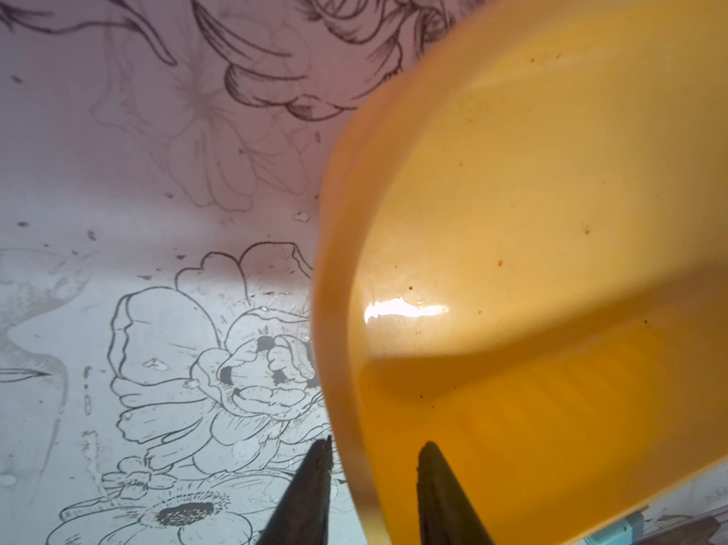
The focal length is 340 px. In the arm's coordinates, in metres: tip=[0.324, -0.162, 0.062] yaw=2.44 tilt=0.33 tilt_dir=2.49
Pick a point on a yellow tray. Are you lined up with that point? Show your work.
Yellow tray: at (595, 279)
Spot straight below the gripper: (339, 352)
Offset right in the image ≈ 0.121 m
Offset up in the image ≈ 0.015 m
Image right, in the arm's axes = (cos(yaw), sin(yaw)) = (cos(2.44), sin(2.44)) = (-0.764, 0.645)
Image up, in the arm's axes = (-sin(yaw), cos(yaw)) = (-0.645, -0.764)
Move = offset right × image right + offset up × image up = 0.121 × (-0.764, 0.645) + 0.015 × (-0.645, -0.764) = (-0.102, 0.067) m
New position = tip + move = (0.324, -0.162) + (-0.102, 0.067) = (0.222, -0.095) m
Distance to move = √((-0.102)² + 0.067²) = 0.122 m
Lined up (within 0.02 m)? 0.122 ≥ 0.02, so no
